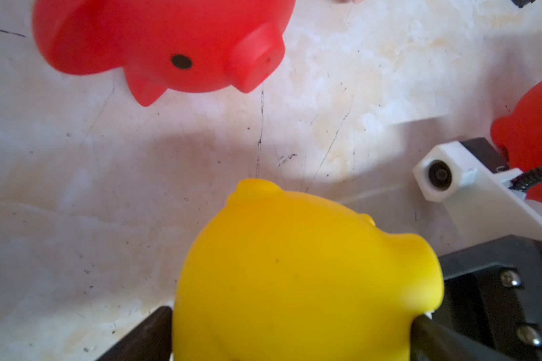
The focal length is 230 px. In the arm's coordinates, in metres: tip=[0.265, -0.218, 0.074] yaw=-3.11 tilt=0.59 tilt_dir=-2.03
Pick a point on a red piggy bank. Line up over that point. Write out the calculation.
Red piggy bank: at (187, 39)
Spot straight below the gripper: (255, 271)
Offset right in the picture ≈ -0.039 m
Offset up in the picture ≈ 0.100 m
Picture right, in the arm's axes = (cos(yaw), sin(yaw)) = (cos(-3.11), sin(-3.11)) = (-1.000, -0.032)
Picture up, in the arm's axes = (-sin(yaw), cos(yaw)) = (0.032, -1.000)
Move = offset right · picture right + offset up · picture up = -0.039 · (-1.000, -0.032) + 0.100 · (0.032, -1.000) = (0.042, -0.099) m
New position = tip + move = (0.265, -0.218) + (0.042, -0.099) = (0.307, -0.317) m
Distance to move = √(0.042² + (-0.099)²) = 0.108 m
Lined up already (within 0.02 m)? 0.108 ≥ 0.02, so no
